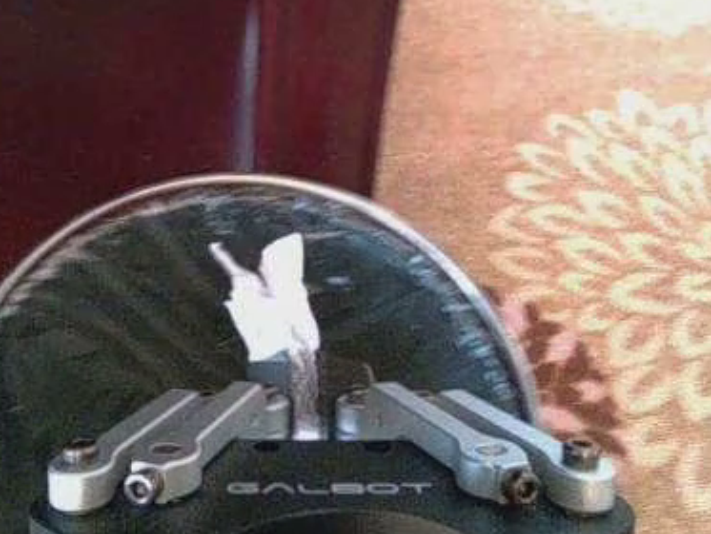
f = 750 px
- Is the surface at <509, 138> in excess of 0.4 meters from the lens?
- yes
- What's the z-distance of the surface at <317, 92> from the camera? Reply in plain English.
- The depth is 0.384 meters.
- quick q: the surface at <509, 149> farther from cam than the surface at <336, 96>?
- yes
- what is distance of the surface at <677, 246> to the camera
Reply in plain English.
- Somewhere near 0.690 meters.
